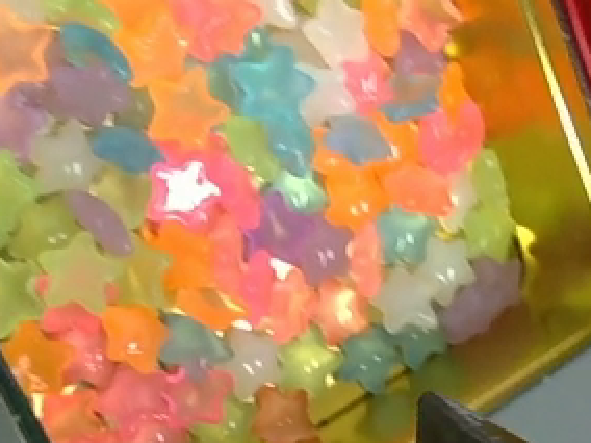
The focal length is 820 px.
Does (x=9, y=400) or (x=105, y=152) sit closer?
(x=9, y=400)

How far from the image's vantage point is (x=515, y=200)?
27.1 cm

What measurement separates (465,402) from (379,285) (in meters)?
0.04

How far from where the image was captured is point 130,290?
215 mm

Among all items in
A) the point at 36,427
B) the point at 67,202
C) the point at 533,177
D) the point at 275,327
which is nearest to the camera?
the point at 36,427

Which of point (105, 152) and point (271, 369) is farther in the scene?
point (271, 369)

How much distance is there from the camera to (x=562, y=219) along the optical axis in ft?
0.85

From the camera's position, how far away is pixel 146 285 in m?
0.22

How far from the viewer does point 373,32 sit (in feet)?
0.81

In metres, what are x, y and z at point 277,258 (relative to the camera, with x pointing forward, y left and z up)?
(0.236, 0.006, -0.011)

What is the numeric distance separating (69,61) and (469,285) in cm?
14.1

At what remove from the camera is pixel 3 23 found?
0.20 metres

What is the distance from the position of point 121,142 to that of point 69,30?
0.03 m

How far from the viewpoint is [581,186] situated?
24.7cm

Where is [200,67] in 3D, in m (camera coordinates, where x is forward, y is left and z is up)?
(0.225, 0.026, 0.042)

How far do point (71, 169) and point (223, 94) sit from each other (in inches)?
1.87

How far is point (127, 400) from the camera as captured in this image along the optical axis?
0.705 ft

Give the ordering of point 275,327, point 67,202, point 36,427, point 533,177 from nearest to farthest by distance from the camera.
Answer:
point 36,427 < point 67,202 < point 275,327 < point 533,177

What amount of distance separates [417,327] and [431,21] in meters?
0.09

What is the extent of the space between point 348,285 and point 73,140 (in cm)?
9.2

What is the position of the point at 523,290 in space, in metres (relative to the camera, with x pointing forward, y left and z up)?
(0.278, -0.073, -0.023)

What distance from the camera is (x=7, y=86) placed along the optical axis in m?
0.20

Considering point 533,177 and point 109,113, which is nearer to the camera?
point 109,113
